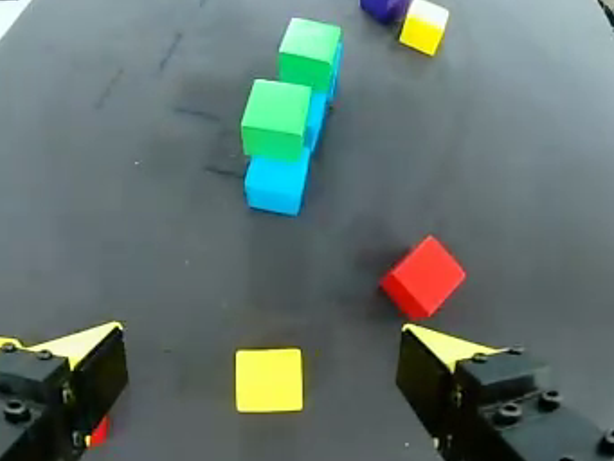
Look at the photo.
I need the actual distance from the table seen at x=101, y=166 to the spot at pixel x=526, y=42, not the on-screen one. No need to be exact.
39 cm.

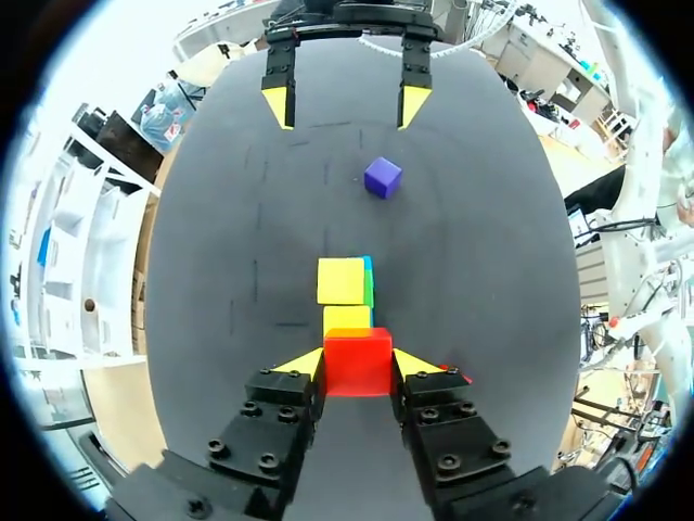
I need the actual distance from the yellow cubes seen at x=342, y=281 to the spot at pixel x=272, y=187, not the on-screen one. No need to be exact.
19 cm.

